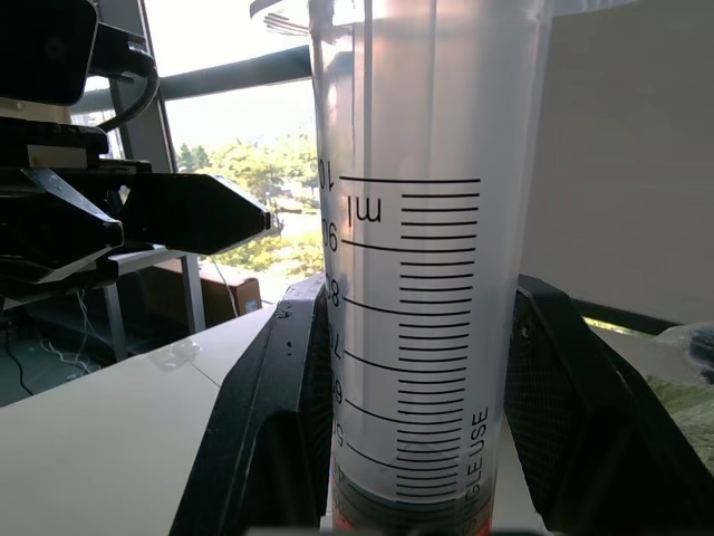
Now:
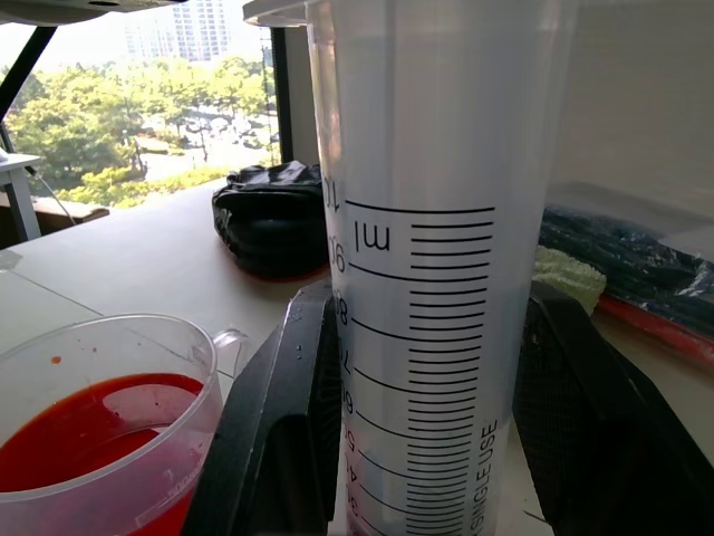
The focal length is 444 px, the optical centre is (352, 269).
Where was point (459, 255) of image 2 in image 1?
moved
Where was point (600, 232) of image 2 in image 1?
out of view
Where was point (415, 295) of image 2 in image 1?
moved
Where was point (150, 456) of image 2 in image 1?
out of view
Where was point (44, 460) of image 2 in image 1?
out of view
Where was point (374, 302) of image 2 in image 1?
moved
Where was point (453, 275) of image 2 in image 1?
moved
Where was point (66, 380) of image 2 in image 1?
out of view
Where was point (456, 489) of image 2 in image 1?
on the gripper
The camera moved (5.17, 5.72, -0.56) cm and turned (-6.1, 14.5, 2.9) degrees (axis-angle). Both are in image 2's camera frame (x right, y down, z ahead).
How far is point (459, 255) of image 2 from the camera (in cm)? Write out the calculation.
In image 1: it moved, so can't triangulate
Depth by eye ≈ 6.1 cm
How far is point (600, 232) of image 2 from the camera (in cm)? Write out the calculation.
In image 1: out of view, so can't triangulate
Depth by eye ≈ 38.1 cm
